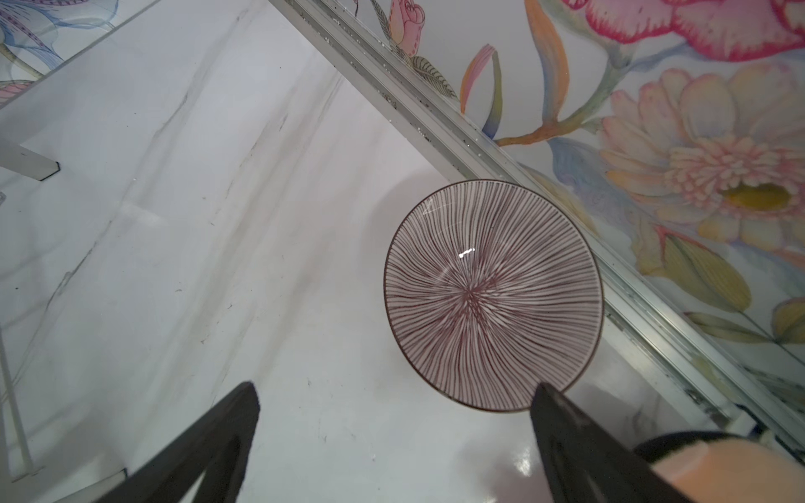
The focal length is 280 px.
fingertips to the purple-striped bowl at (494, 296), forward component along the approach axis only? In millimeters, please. 88
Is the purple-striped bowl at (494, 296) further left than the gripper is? no
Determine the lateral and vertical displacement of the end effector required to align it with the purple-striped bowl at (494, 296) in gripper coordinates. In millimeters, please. right: 70, down: 29
